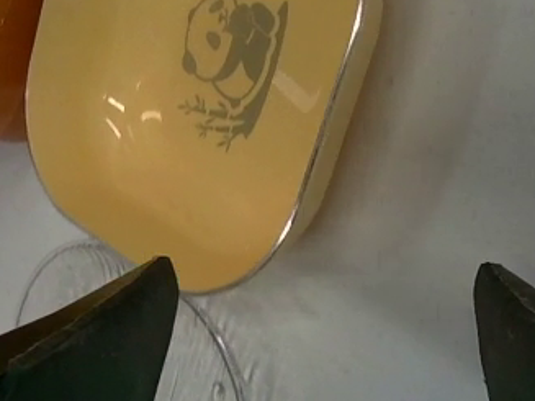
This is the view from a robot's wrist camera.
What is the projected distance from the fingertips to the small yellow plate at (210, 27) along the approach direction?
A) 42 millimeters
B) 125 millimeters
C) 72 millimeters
B) 125 millimeters
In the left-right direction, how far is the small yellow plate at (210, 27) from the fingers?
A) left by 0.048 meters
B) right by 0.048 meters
A) left by 0.048 meters
